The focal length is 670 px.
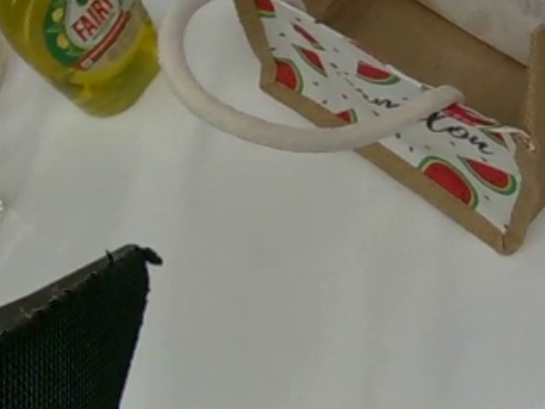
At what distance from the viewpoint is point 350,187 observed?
460 millimetres

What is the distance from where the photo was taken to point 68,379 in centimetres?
11.6

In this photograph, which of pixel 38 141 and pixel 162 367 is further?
pixel 38 141

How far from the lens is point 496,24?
43.5cm

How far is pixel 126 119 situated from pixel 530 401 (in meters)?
0.346

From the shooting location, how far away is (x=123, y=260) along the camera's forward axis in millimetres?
141

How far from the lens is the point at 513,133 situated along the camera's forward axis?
288 millimetres

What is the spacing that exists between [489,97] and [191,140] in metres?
0.219

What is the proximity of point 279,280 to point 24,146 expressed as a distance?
22.8cm

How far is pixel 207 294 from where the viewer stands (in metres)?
0.456

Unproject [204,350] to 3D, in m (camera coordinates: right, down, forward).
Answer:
(-0.042, 0.093, 0.443)

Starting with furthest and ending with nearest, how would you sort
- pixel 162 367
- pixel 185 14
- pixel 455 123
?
pixel 162 367
pixel 455 123
pixel 185 14

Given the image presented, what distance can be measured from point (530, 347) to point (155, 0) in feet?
1.291

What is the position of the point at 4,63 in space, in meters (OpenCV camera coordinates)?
(-0.213, -0.114, 0.556)

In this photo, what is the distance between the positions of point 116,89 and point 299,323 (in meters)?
0.218

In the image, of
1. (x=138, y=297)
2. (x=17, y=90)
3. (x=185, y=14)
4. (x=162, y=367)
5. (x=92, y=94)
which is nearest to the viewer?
(x=138, y=297)

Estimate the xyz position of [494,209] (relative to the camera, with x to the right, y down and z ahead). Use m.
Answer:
(0.140, 0.003, 0.407)

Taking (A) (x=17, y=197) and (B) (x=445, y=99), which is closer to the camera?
(B) (x=445, y=99)

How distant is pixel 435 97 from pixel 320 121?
0.594 ft

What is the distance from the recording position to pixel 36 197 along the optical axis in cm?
51.0

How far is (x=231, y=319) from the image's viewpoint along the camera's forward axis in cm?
44.6

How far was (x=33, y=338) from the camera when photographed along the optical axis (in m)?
0.104

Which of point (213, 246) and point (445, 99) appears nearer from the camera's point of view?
point (445, 99)
